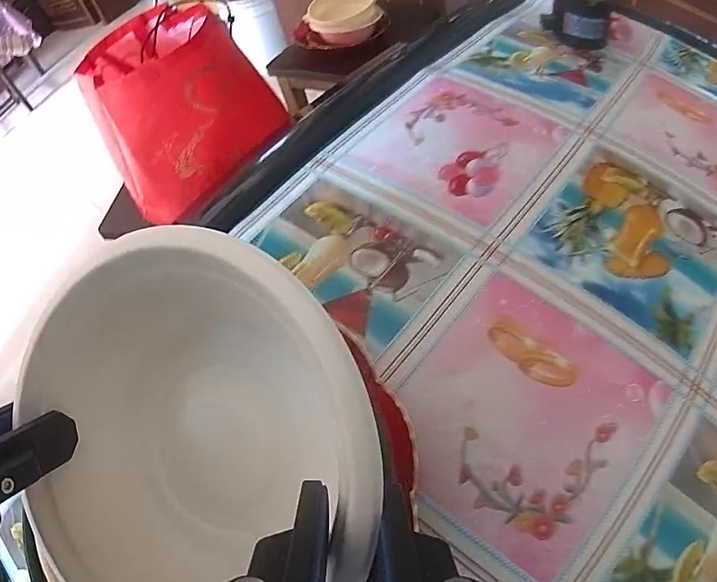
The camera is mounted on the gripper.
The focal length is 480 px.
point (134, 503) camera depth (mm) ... 146
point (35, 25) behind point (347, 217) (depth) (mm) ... 2613
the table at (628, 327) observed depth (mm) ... 241
